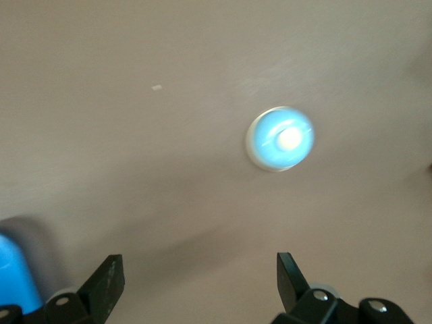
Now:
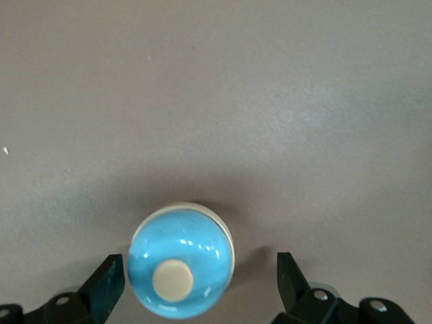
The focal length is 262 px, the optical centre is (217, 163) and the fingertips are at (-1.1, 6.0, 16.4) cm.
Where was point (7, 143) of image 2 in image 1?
[160, 83]
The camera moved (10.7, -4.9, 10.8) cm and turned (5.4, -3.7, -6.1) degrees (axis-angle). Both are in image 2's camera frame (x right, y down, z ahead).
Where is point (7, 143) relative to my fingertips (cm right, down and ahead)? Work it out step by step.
Match in image 1: (160, 83)
Lens distortion: small
Corrected for the turn = (160, 83) rotated by (-5.4, 3.7, 6.1) degrees = (186, 106)
Disparity in x = 186 - 7 = 179 px
Pixels from centre = 186 - 217 = -31 px
Depth = (focal length * move right - pixels from centre * move ahead) / disparity = (262 * 10.7 - (-31) * 10.8) / 179 = (2803.4 - (-334.8)) / 179 = 3138.2 / 179 = 17.5 cm
Right of the camera ≈ -14.2 cm
Down from the camera ≈ -1.3 cm
Offset = (right, down, depth) - fingertips = (-14.2, -1.3, 17.5) - (-1.1, 6.0, 16.4) = (-13.1, -7.3, 1.1) cm
Would the fingertips close on that exact spot? no
